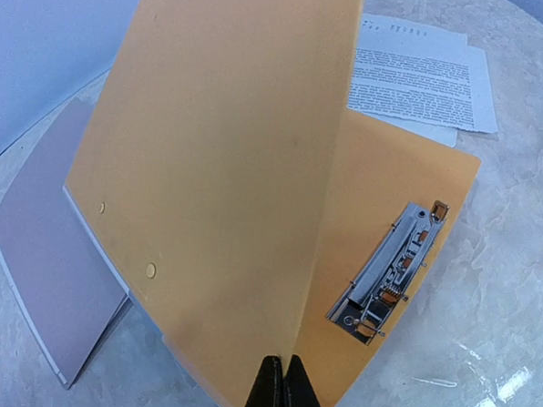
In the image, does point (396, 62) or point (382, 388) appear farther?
point (396, 62)

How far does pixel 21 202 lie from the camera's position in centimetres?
34.8

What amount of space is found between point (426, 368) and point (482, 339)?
0.05m

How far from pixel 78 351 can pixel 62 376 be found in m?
0.04

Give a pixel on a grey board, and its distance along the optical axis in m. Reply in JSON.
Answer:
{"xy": [48, 245], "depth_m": 0.306}

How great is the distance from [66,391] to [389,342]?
29.2cm

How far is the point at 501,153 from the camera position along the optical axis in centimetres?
24.4

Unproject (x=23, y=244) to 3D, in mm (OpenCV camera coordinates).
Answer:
(-310, 50, 317)

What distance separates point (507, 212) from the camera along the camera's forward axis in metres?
0.22

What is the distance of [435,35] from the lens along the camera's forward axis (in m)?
0.33

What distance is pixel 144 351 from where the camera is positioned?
234mm

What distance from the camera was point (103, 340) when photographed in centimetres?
24.4

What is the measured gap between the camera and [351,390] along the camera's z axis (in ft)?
0.63

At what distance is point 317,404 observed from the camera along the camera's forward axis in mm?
65

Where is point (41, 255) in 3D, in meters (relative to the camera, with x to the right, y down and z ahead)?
(-0.265, 0.058, 0.302)

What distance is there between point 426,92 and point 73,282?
0.41 m

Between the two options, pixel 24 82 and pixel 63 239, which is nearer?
pixel 63 239

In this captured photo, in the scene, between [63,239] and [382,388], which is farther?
[63,239]
